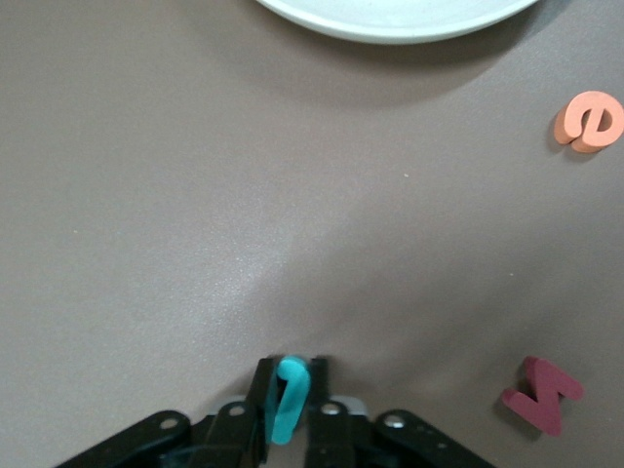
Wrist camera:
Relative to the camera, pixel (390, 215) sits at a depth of 0.168 meters.
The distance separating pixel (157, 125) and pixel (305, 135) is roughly 0.070 meters.
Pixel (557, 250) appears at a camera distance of 0.164 meters.
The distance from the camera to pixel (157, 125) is 0.176 meters.
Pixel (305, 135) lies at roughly 0.174 meters from the camera.
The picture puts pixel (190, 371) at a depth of 0.162 meters.
